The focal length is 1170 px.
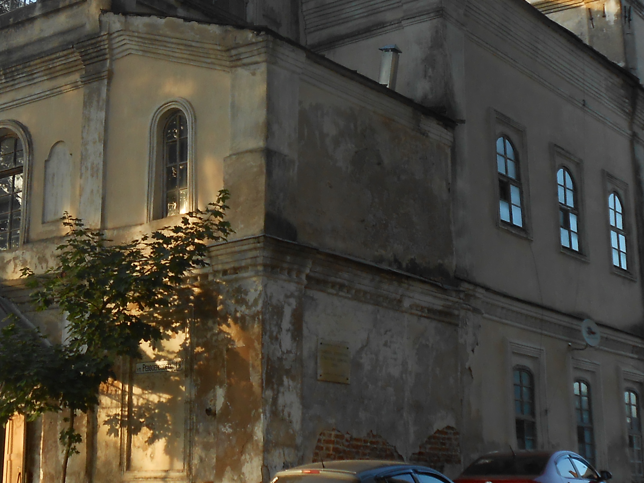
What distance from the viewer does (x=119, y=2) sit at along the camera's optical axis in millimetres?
17431

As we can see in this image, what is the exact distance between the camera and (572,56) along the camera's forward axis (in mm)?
23166

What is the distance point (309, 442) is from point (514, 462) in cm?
295

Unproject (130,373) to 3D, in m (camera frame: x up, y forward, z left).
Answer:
(-1.77, 15.85, 2.58)

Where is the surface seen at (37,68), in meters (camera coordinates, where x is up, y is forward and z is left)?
(2.71, 18.08, 4.48)

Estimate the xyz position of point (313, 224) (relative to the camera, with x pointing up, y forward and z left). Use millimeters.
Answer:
(232, 15756, 120)

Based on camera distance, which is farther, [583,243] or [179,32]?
[583,243]

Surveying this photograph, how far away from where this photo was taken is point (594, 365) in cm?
2210

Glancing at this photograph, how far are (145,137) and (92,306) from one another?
9.61ft

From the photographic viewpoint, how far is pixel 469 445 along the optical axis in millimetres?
17948

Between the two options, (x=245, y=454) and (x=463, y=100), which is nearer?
(x=245, y=454)

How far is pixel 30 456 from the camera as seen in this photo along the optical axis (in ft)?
56.1

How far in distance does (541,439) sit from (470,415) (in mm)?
2541

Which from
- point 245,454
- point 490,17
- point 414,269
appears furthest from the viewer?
point 490,17

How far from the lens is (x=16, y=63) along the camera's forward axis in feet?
59.9

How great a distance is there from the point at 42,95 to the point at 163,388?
5.47 meters

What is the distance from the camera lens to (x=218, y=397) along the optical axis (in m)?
14.9

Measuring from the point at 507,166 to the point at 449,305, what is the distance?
144 inches

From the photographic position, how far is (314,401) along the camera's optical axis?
1519cm

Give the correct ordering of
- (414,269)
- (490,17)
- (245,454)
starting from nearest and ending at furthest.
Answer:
(245,454) → (414,269) → (490,17)

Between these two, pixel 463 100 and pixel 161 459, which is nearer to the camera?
pixel 161 459

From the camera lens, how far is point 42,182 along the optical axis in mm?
17861

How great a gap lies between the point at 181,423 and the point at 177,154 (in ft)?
12.3
